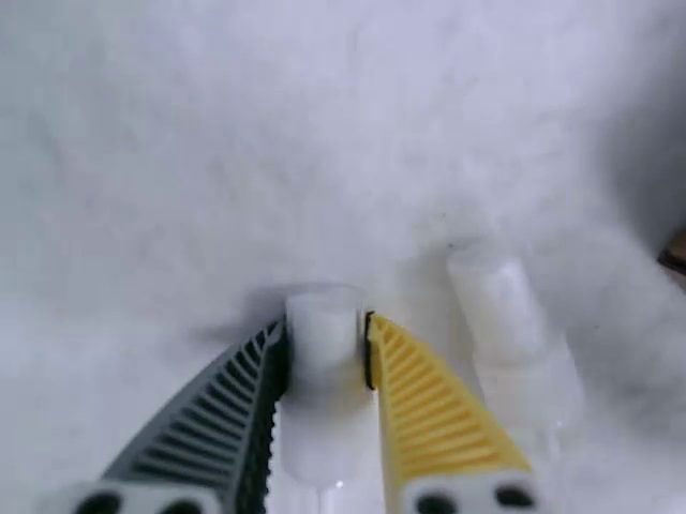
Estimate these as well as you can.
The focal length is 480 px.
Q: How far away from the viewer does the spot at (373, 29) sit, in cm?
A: Roughly 11.2 centimeters from the viewpoint.
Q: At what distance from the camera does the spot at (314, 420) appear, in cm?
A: The camera is 12.0 centimeters from the spot at (314, 420).
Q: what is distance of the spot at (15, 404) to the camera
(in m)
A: The depth is 0.121 meters.
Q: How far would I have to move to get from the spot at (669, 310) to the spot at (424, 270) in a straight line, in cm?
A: I get 7.0 centimeters.
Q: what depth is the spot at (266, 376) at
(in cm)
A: Its depth is about 10.6 centimeters.
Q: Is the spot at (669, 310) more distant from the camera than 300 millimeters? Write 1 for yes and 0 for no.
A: 0
